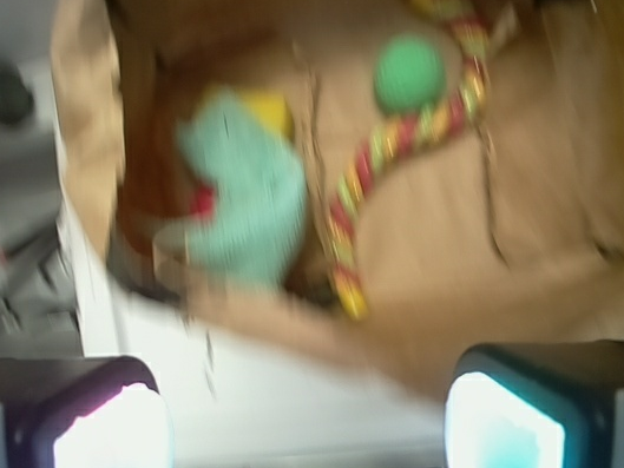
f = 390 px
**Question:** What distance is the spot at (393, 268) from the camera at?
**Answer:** About 9.2 inches.

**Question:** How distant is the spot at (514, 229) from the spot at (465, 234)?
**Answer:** About 1.1 inches.

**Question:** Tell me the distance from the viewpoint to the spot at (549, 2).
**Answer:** About 8.5 inches.

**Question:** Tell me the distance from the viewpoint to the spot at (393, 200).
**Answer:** About 9.3 inches.

